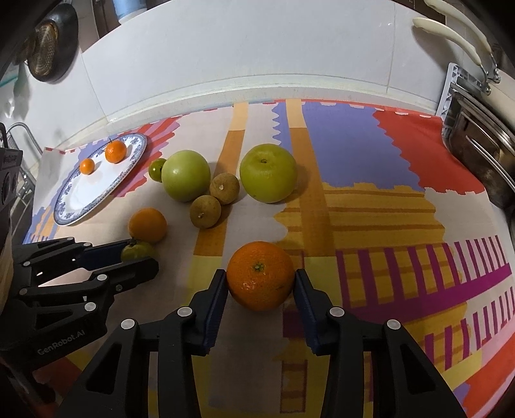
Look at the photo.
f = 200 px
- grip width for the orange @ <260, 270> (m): 0.039
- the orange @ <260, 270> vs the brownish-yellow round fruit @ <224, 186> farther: brownish-yellow round fruit
